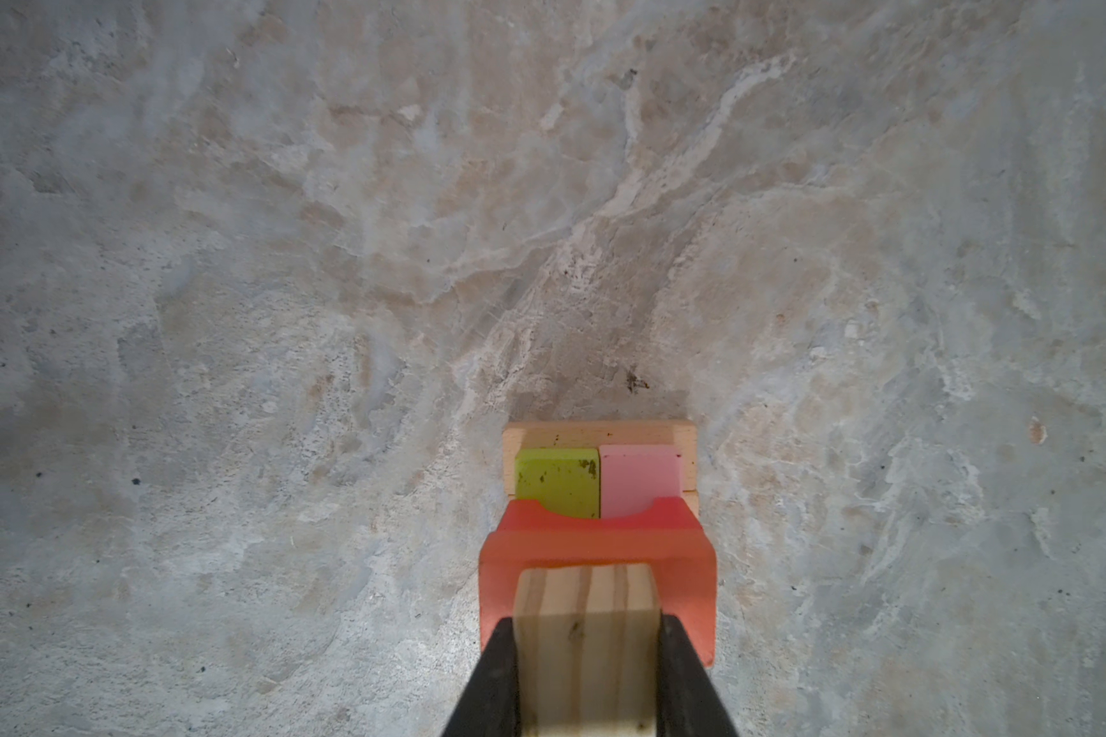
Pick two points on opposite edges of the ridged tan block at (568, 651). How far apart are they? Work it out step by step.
Physical size ≈ 2.7 cm
Edges: (518, 654), (656, 647)
Size in pixels = √((656 - 518)² + (654 - 647)²) = 138 px
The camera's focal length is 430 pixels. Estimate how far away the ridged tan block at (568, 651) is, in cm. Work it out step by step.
Depth = focal length · physical size / size in pixels = 430 · 2.7 / 138 = 8.4 cm
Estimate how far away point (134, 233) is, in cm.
16.6
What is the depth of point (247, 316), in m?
0.17
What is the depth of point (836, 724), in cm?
19.6
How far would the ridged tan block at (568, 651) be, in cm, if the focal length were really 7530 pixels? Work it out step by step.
Depth = focal length · physical size / size in pixels = 7530 · 2.7 / 138 = 147.3 cm
